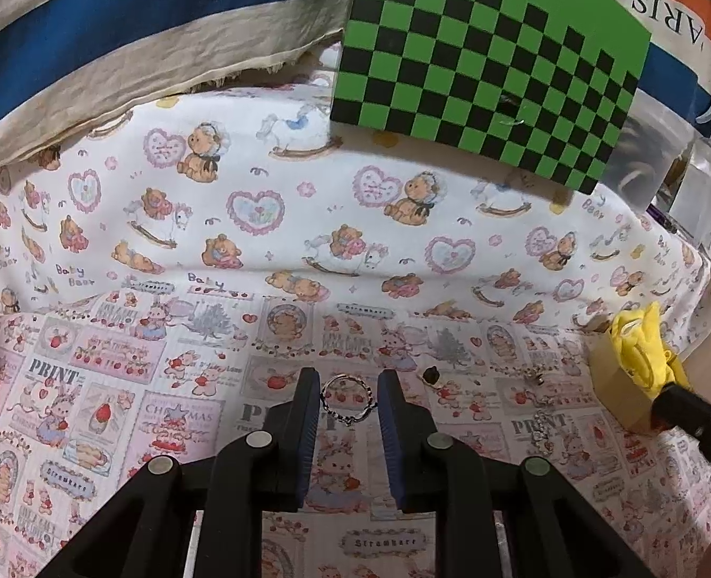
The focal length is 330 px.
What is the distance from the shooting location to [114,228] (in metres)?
0.187

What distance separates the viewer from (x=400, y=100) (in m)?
0.135

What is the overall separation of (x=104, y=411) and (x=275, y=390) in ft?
0.359

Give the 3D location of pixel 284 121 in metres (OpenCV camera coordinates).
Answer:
(-0.038, -0.092, 0.160)

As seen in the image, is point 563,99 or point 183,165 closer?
point 563,99

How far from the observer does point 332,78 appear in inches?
8.96

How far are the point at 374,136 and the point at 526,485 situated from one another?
17.2 centimetres

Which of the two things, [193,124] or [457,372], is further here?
[457,372]

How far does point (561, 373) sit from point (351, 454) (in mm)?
200

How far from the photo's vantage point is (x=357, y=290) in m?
0.246

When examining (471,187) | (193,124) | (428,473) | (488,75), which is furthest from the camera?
(471,187)

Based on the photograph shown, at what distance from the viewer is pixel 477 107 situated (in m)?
0.137

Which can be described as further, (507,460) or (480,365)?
(480,365)

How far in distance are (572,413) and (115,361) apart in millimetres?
338

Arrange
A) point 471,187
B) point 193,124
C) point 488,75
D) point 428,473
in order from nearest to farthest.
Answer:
point 428,473, point 488,75, point 193,124, point 471,187

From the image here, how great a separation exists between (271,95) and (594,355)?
35.0cm

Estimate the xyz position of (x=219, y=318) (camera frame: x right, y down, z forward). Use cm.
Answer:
(-9.6, 2.1, 21.6)

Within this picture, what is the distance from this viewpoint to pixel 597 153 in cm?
14.9

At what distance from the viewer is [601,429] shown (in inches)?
7.64

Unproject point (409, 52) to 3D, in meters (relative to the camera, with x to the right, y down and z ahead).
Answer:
(0.026, -0.107, 0.118)

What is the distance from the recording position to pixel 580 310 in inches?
10.72

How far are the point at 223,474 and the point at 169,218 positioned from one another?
185mm

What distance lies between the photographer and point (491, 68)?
0.121 meters
